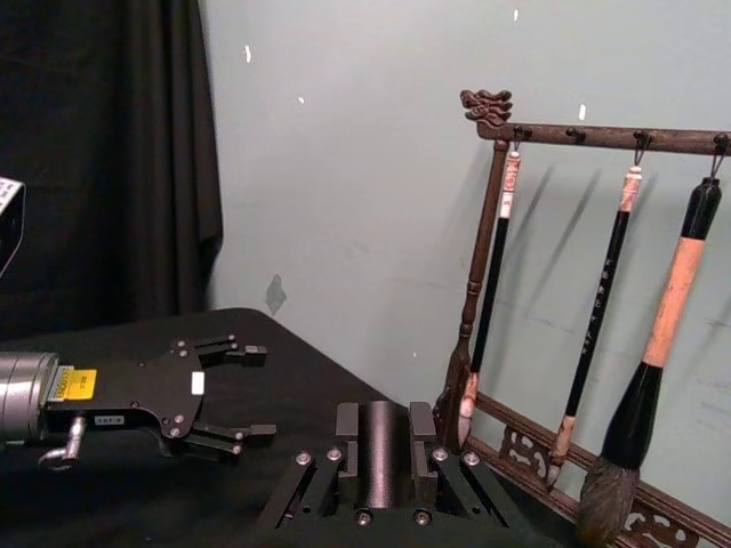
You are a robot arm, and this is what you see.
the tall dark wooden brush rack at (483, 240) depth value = 38.0 centimetres
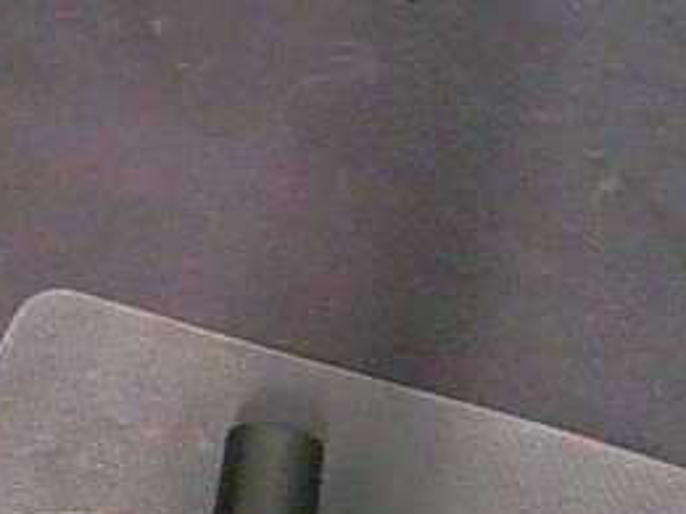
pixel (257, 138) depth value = 25.4 centimetres
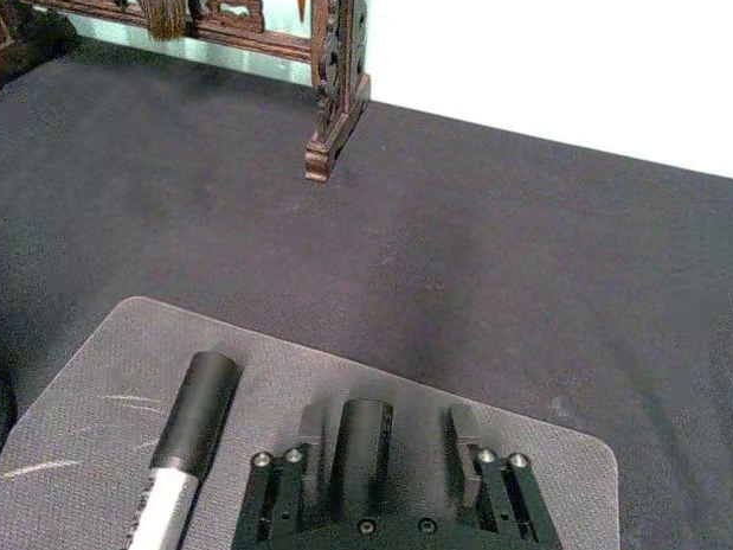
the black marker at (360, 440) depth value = 17.0 centimetres
